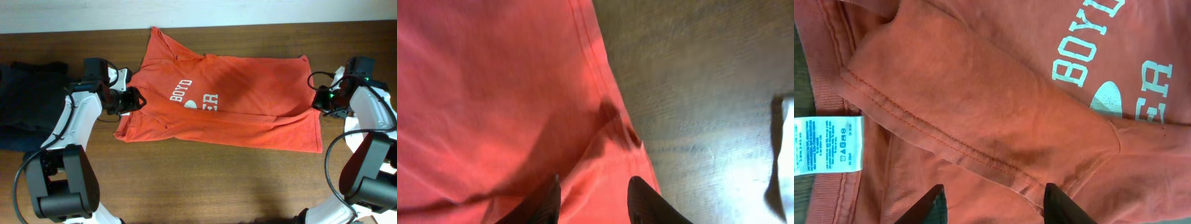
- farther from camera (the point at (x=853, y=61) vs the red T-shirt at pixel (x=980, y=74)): the red T-shirt at pixel (x=980, y=74)
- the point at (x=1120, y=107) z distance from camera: 24.2 cm
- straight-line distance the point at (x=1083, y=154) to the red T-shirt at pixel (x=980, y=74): 12.4 cm
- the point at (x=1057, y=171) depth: 20.9 cm
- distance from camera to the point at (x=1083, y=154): 21.8 cm
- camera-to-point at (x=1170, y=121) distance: 28.0 cm
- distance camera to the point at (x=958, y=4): 16.5 cm
